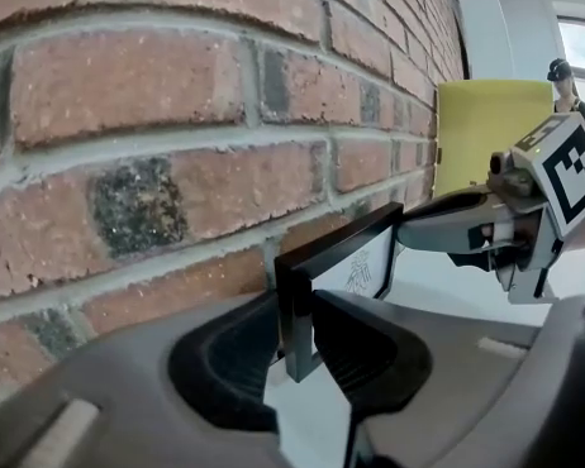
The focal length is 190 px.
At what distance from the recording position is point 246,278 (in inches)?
4.78

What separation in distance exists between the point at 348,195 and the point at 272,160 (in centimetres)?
8.7

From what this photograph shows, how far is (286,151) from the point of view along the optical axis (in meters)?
0.109

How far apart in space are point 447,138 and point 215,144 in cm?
45.5

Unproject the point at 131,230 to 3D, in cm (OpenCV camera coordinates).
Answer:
(-7.2, 0.1, 7.1)

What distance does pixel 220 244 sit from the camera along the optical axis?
0.103 metres

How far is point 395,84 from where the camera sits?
0.556 ft

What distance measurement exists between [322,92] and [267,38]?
53 mm

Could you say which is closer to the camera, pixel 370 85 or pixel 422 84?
pixel 370 85

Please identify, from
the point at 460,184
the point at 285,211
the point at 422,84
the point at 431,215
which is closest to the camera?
the point at 285,211

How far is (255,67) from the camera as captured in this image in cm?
7.7

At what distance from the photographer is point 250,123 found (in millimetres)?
89

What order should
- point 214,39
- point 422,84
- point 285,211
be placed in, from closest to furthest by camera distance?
point 214,39 < point 285,211 < point 422,84

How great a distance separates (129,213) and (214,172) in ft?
0.143

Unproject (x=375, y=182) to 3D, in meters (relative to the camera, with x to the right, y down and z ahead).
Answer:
(0.091, -0.054, 0.192)

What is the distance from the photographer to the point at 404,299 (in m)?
0.229

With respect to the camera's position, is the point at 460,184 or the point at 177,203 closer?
the point at 177,203

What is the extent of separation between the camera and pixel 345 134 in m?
0.139

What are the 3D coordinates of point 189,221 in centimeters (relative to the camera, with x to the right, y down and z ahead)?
(-5.0, -0.5, 8.7)

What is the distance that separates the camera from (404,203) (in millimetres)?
274

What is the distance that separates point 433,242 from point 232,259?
0.535 ft

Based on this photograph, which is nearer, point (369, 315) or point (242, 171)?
point (369, 315)
